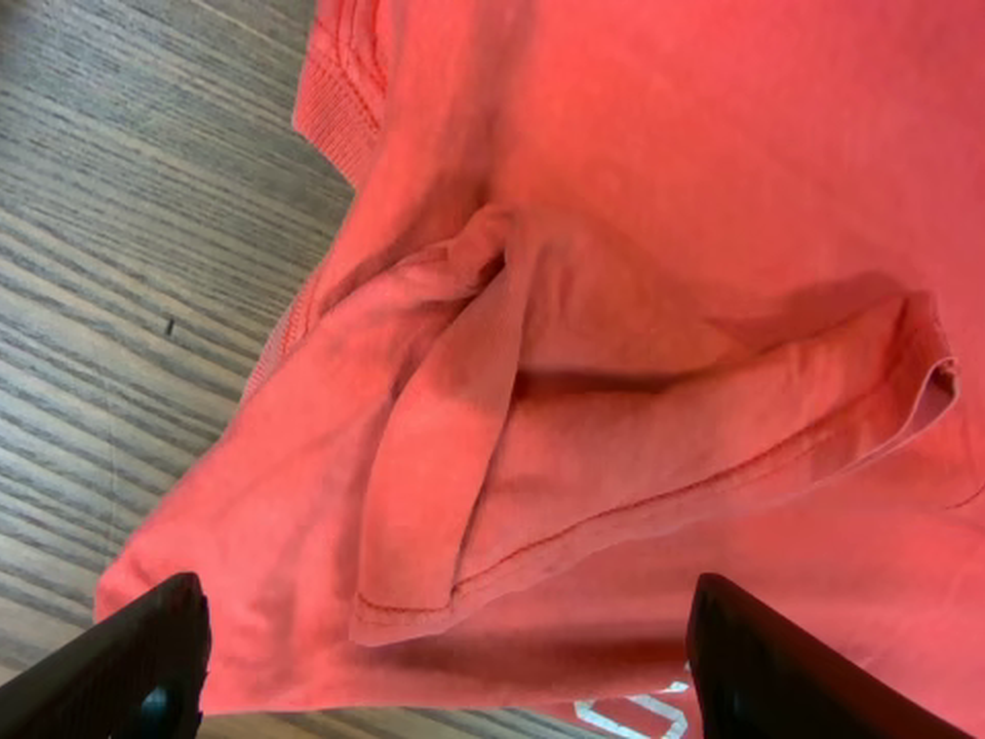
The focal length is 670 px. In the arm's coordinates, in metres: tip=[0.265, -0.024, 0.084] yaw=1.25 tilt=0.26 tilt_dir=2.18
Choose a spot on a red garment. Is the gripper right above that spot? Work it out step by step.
Red garment: at (610, 386)
Where the gripper would land: (401, 421)
Error right in the image ≈ 0.059 m
Error up in the image ≈ 0.007 m
Image right, in the arm's axes = (cos(yaw), sin(yaw)) = (cos(1.25), sin(1.25)) = (0.315, 0.949)
Image up, in the arm's axes = (-sin(yaw), cos(yaw)) = (-0.949, 0.315)
Move = error right × image right + error up × image up = 0.059 × (0.315, 0.949) + 0.007 × (-0.949, 0.315) = (0.012, 0.058) m
New position = tip + move = (0.265, -0.024) + (0.012, 0.058) = (0.277, 0.034) m
Distance to move = √(0.012² + 0.058²) = 0.059 m
Lined up (within 0.02 m)? 0.059 ≥ 0.02, so no
